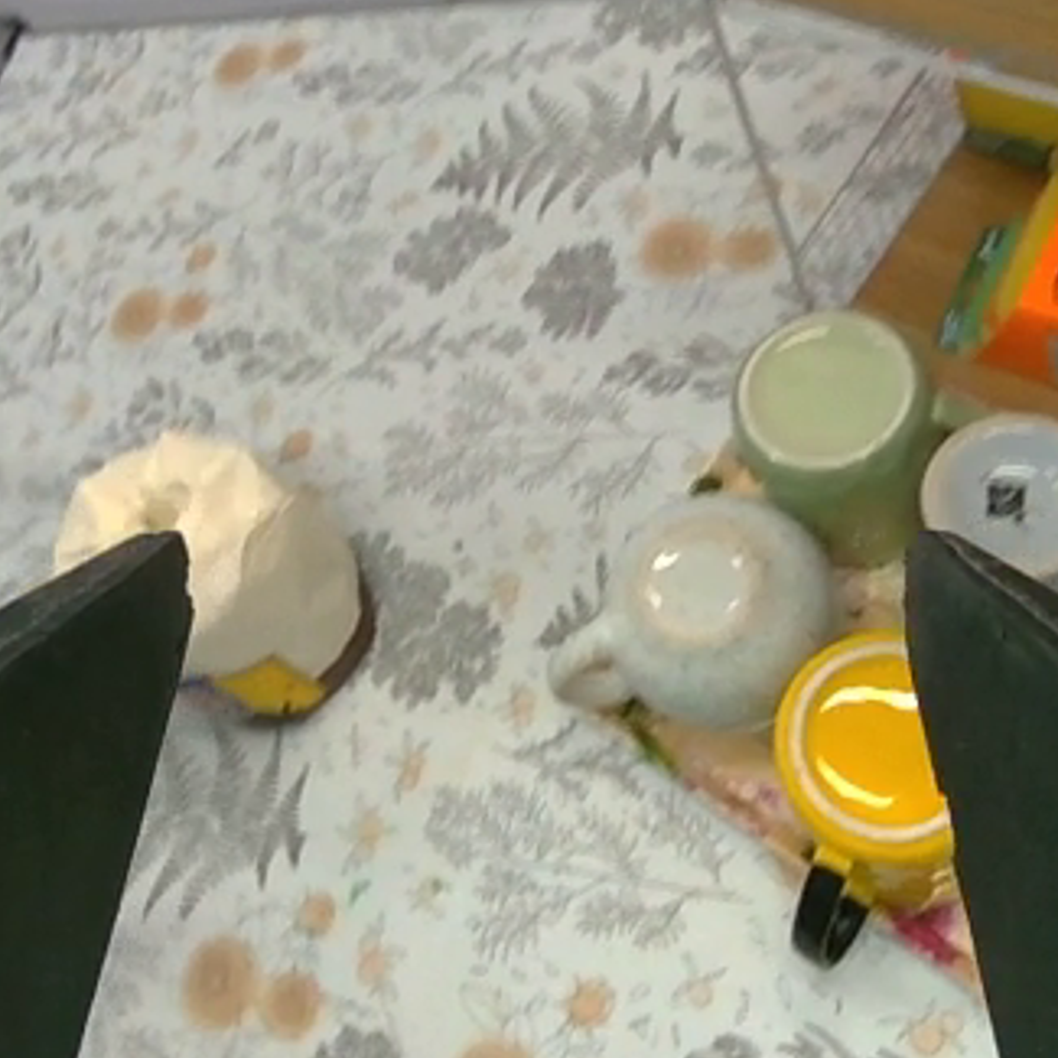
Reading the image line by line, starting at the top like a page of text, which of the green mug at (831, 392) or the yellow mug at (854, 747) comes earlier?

the green mug

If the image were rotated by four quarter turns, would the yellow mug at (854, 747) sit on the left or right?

right

